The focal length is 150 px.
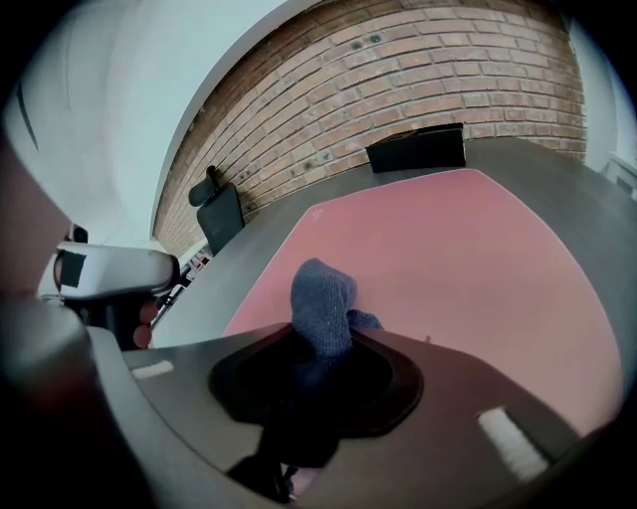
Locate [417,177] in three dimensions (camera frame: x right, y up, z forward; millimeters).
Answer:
(212, 153, 272)

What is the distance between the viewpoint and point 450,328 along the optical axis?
7.9 centimetres

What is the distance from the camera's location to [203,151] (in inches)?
28.01

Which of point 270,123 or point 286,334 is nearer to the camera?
point 286,334

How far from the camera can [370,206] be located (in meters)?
0.264

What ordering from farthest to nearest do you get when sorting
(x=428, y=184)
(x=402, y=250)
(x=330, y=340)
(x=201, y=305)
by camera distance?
(x=201, y=305) > (x=428, y=184) > (x=402, y=250) > (x=330, y=340)

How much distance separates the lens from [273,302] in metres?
0.185

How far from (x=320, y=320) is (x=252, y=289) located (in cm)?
18.7

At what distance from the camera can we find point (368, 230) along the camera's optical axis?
0.212 metres

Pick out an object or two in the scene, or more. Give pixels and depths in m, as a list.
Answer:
- cloth [323, 299]: 0.088 m

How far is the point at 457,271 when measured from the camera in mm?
105

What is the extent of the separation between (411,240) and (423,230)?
0.023 m

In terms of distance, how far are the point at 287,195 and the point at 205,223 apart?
0.659 m

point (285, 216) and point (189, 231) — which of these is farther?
point (189, 231)

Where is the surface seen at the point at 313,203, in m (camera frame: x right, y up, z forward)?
(-0.017, 0.136, 0.438)

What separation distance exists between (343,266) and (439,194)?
198 mm

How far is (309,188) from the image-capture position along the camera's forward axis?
0.642 meters

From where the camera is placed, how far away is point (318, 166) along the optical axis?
0.620 meters
